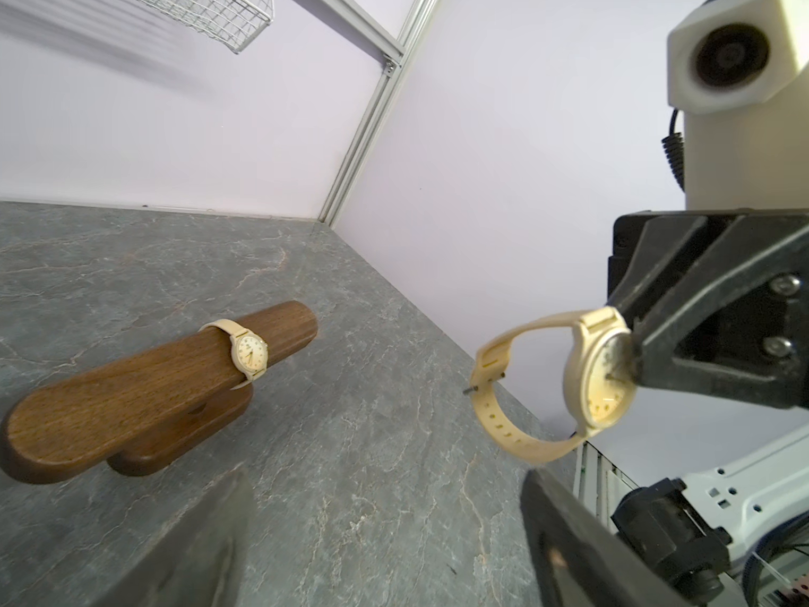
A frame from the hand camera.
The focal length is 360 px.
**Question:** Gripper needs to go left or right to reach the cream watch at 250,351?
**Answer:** left

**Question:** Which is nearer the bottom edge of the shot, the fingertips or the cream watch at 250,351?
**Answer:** the fingertips

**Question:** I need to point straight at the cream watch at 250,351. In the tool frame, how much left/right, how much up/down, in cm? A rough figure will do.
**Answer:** 11 to the left, then 9 down

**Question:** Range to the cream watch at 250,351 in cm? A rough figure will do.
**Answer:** 30

